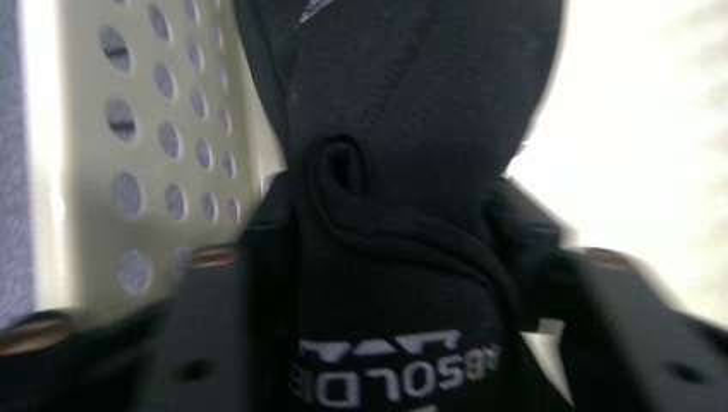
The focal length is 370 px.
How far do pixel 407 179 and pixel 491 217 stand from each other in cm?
2.2

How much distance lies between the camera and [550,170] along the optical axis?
128 mm

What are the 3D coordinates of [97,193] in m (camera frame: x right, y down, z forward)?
(-0.048, -0.002, 0.067)

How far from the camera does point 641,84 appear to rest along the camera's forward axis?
0.129 m

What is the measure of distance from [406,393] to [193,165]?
2.92 inches

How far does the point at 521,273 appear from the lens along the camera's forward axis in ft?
0.248

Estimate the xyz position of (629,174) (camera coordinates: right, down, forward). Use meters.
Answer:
(0.091, -0.011, 0.127)

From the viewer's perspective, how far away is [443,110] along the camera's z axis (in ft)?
0.250

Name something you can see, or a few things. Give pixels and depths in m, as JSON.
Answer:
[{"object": "black glove", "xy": [412, 129], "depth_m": 0.076}]

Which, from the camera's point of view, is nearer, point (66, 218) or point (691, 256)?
point (66, 218)

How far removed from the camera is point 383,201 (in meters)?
0.075

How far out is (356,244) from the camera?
0.238ft

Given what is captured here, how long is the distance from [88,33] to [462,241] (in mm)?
83

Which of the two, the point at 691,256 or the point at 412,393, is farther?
the point at 691,256

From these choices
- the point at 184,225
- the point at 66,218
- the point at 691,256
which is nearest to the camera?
the point at 66,218

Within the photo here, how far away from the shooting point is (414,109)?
0.076 metres

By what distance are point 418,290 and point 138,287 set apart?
53 mm

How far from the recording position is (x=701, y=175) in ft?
0.413
